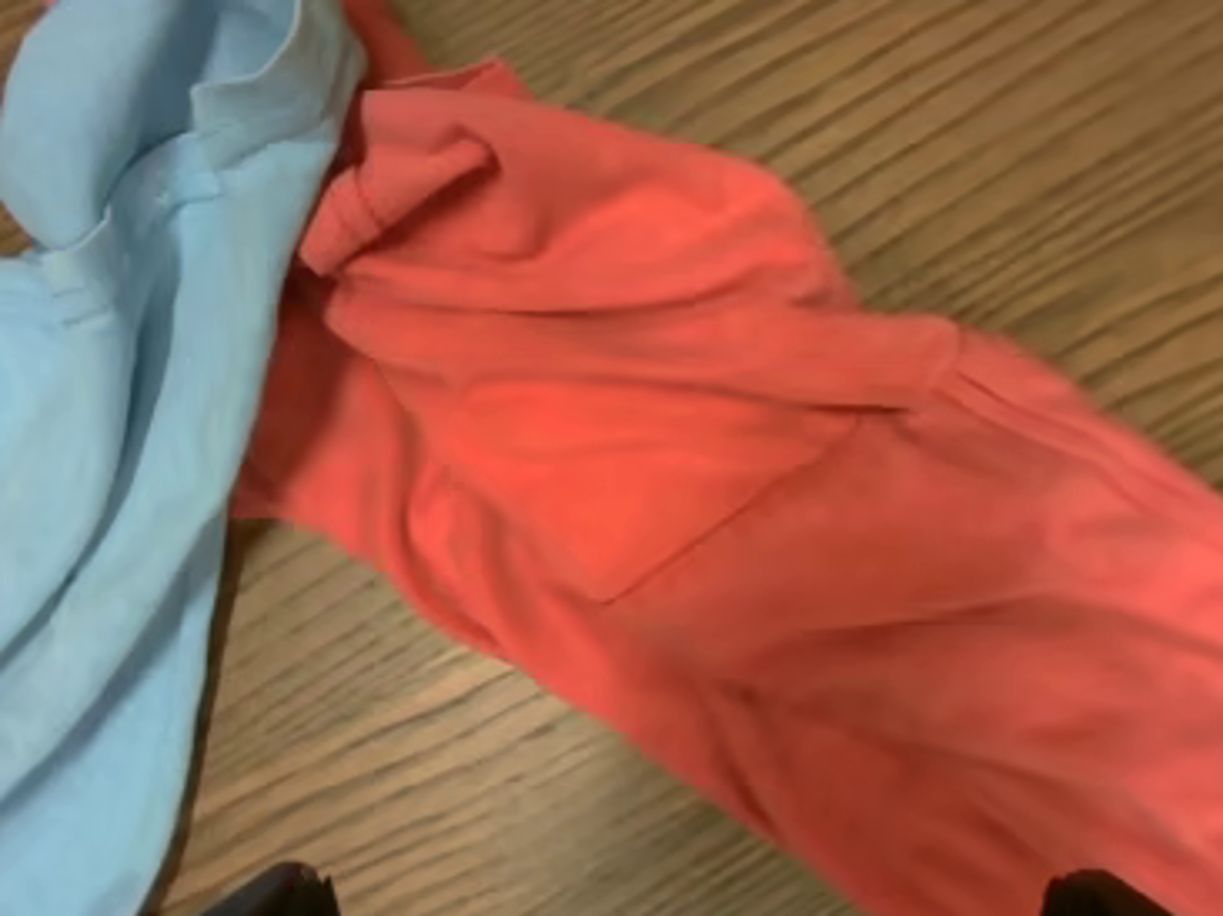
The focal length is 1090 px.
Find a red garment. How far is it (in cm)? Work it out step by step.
Position in the image: (736, 496)
Edges: (869, 911), (1161, 458)
Size in the image = √((1161 − 869)² + (911 − 458)²) = 539 px
Actual size ≈ 14.7 cm
Distance = focal length × actual size ÷ size in the image = 1090 × 14.7 ÷ 539 = 29.7 cm
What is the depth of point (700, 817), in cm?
30.2
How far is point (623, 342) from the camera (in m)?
0.289
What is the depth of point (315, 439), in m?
0.301
